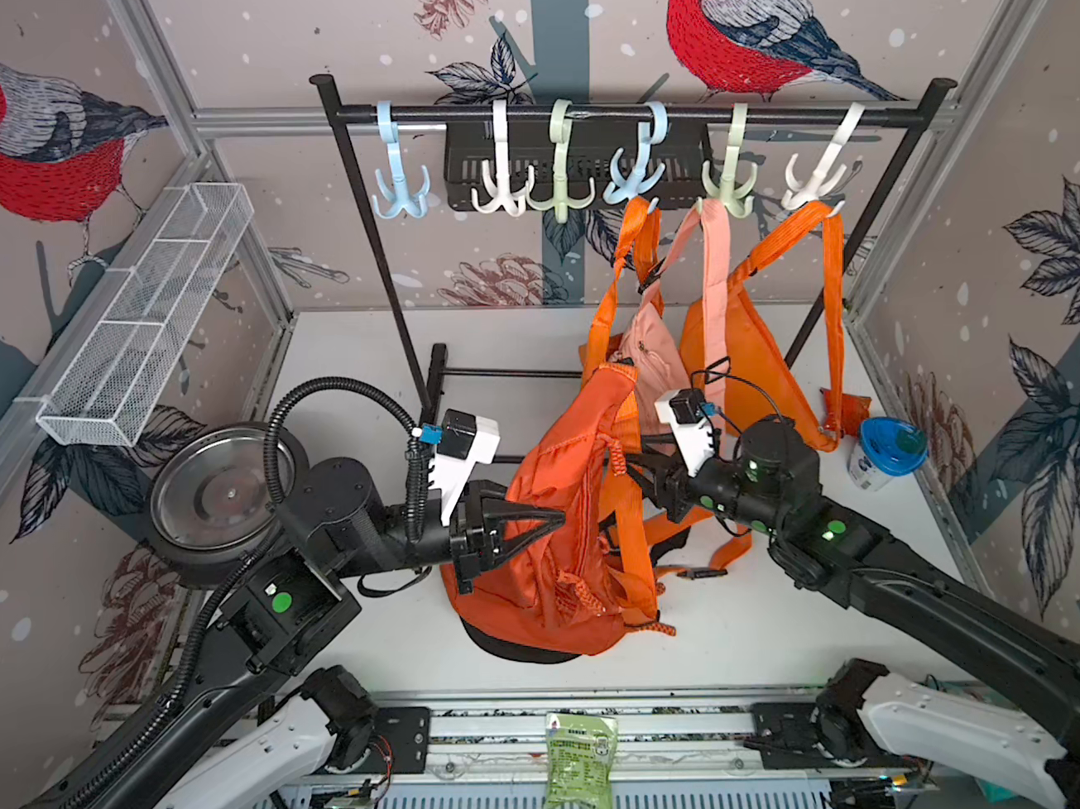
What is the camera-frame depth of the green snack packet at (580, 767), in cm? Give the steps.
Actual size ≈ 8.0 cm
Edge pixels: (547, 766), (614, 768)
Size in pixels = √((614 - 547)² + (768 - 766)²) = 67 px
Focal length ≈ 600 px
Depth = focal length · actual size / size in pixels = 600 · 8.0 / 67 = 71.6 cm
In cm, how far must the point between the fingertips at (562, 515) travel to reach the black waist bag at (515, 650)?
35.1
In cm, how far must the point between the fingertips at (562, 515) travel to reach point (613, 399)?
11.7
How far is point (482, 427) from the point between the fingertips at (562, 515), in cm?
12.1
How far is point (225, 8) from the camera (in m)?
0.85
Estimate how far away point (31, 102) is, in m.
0.68
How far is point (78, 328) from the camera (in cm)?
71.3
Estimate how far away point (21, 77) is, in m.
0.67
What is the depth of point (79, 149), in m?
0.76
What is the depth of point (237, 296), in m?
1.12
